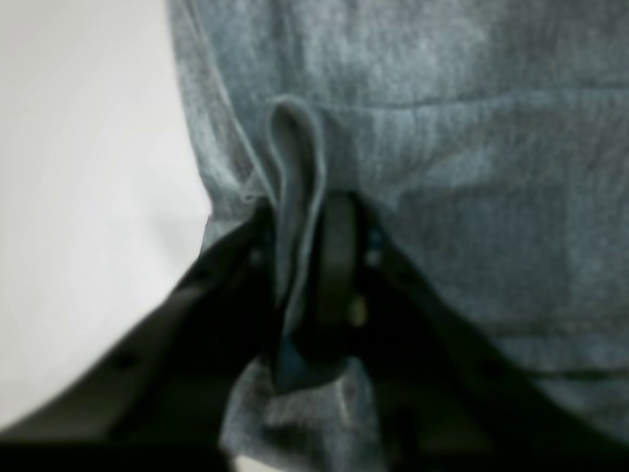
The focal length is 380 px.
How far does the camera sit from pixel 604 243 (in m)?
0.120

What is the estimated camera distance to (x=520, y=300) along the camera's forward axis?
0.125 metres

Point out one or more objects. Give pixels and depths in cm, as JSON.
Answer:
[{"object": "T-shirt", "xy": [528, 158], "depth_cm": 11.9}]

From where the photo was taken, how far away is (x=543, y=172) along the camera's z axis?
120mm

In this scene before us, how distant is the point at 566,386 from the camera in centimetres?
12.5

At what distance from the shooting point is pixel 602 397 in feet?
0.409

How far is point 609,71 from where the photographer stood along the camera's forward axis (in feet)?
0.384

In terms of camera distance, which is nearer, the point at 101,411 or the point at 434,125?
the point at 101,411

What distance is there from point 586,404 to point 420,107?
0.369ft

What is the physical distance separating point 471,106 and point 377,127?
0.030 meters

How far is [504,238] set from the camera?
12.3 centimetres

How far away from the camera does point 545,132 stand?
11.8cm

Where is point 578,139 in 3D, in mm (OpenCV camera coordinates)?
(82, -30, 118)

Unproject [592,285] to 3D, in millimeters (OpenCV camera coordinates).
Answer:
(89, 16, 121)
